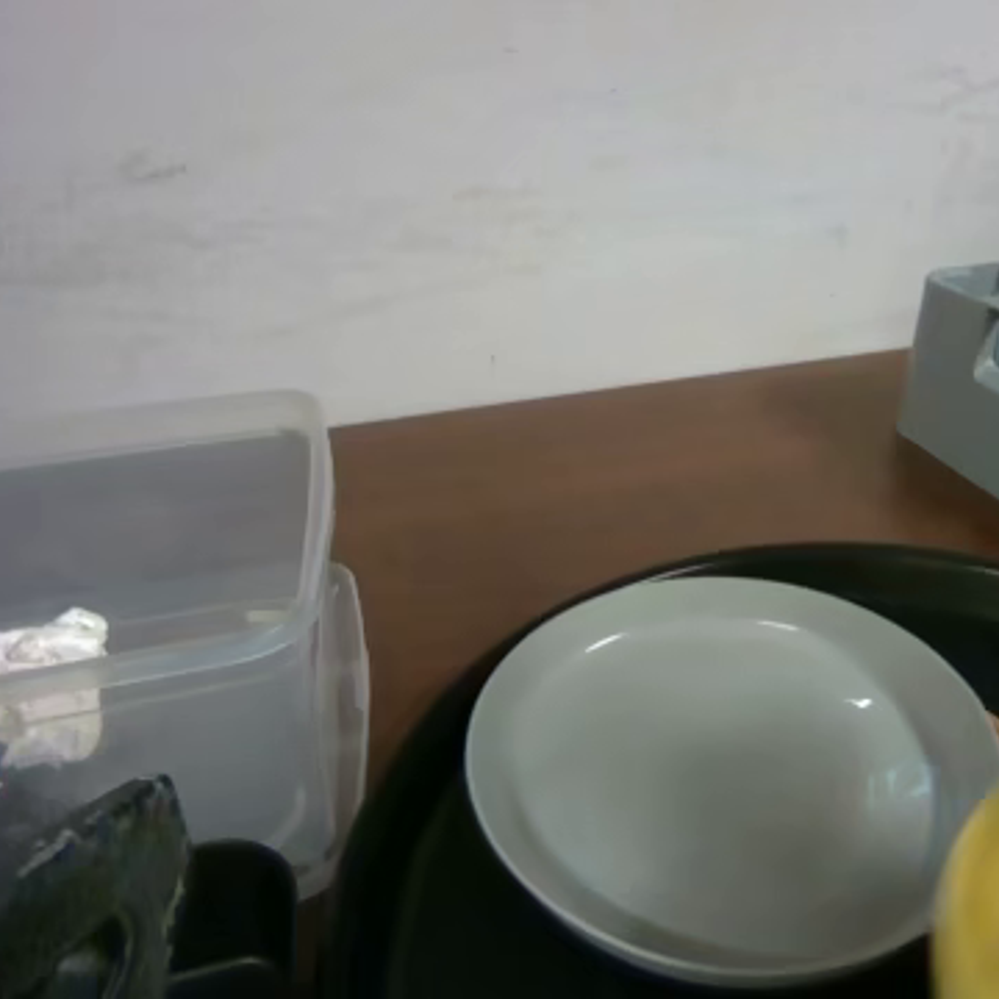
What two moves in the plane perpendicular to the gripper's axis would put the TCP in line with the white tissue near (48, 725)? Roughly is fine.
148 mm left and 79 mm down.
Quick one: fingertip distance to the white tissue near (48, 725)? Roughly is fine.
About 200 mm.
